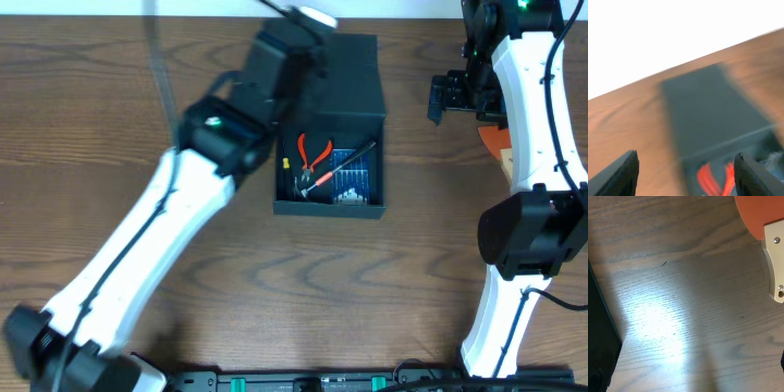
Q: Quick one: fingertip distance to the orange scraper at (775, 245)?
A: 21.3 cm, roughly.
